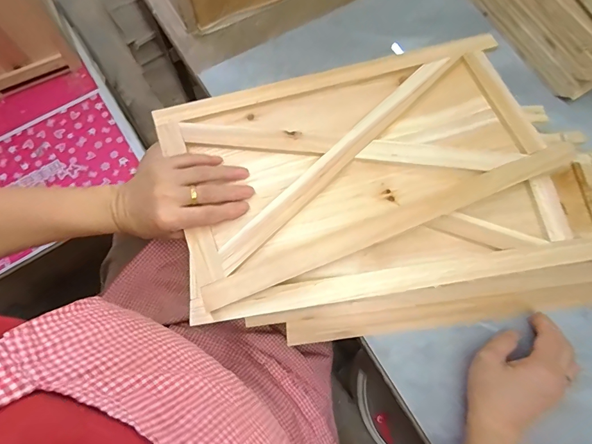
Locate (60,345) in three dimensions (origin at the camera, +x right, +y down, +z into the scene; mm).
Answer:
(-134, 70, 213)

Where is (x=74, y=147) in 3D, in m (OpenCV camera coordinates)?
(-0.471, -0.157, 0.792)

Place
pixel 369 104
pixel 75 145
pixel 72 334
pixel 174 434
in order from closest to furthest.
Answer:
pixel 174 434 → pixel 72 334 → pixel 369 104 → pixel 75 145

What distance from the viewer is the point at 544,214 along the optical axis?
1.434 feet

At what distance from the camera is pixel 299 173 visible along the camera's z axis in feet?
1.434

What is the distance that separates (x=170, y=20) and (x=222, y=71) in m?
0.130

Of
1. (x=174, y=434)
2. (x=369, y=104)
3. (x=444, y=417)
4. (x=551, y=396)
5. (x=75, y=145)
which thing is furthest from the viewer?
(x=75, y=145)

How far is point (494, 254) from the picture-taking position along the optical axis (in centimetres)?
41.9

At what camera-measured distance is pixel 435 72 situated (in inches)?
19.08

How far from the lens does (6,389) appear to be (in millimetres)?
182

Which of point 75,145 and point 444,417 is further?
point 75,145

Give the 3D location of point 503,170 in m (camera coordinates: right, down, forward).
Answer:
(0.240, -0.059, 0.437)

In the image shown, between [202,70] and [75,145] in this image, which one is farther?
[75,145]

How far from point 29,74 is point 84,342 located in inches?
32.22

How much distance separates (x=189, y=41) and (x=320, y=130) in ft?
0.897

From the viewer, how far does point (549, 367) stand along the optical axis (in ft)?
1.249

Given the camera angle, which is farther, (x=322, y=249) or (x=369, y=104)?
(x=369, y=104)

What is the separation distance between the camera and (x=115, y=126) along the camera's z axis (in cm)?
81.1

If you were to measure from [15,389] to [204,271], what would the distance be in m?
0.216

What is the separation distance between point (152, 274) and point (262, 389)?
204 millimetres

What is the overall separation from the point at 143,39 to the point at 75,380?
1.055m

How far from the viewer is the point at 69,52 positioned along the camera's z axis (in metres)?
0.794

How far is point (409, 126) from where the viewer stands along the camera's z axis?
46.4 cm
